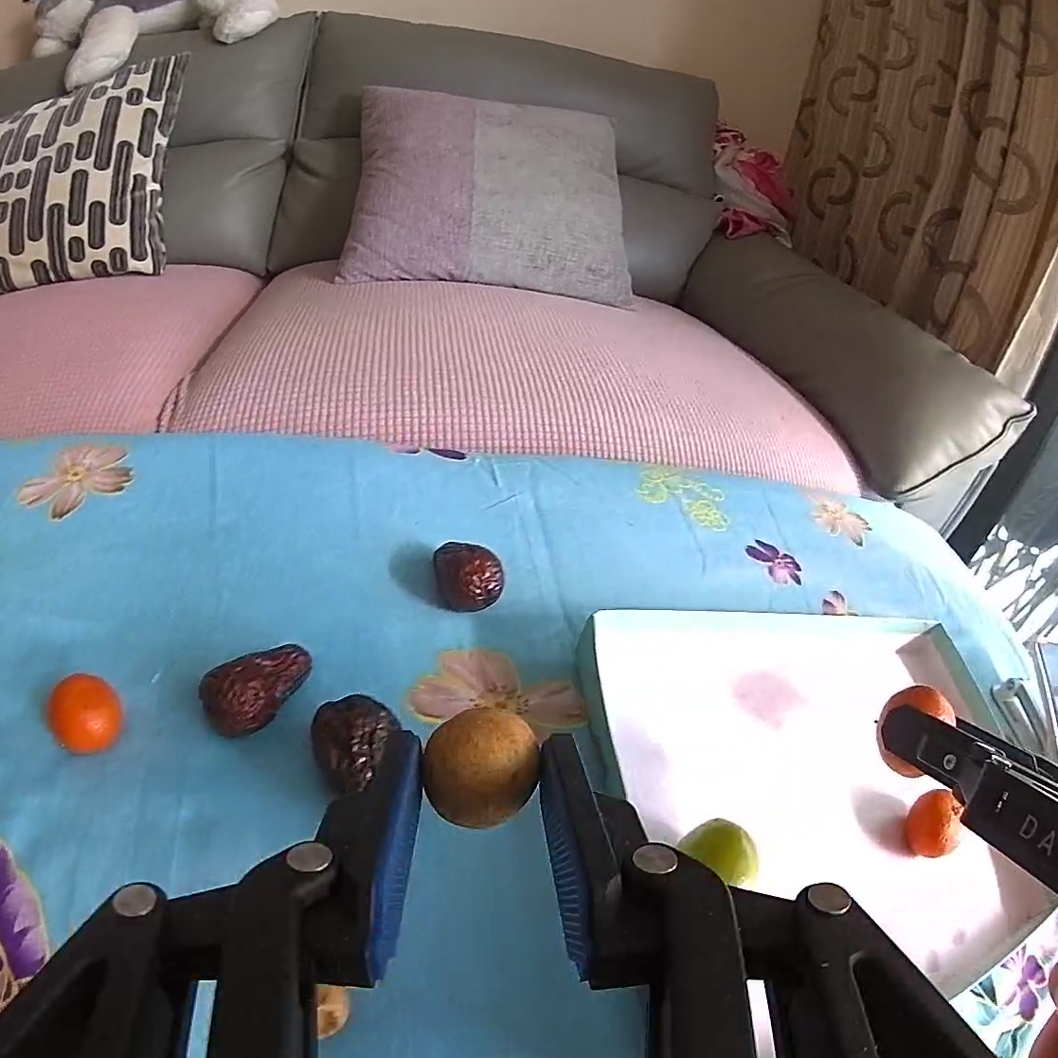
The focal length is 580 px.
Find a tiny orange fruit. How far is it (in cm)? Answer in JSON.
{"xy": [82, 703], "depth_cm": 20.1}
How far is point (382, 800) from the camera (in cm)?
9.5
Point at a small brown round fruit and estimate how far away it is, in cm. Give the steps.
Pixel: (482, 754)
Opposite edges: (480, 708), (480, 828)
Apparent span = 828 - 708 = 120 px
Physical span: about 2.5 cm
Depth = focal length * physical span / apparent span = 580 * 2.5 / 120 = 12.1 cm
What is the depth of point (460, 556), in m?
0.297
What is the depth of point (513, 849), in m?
0.218
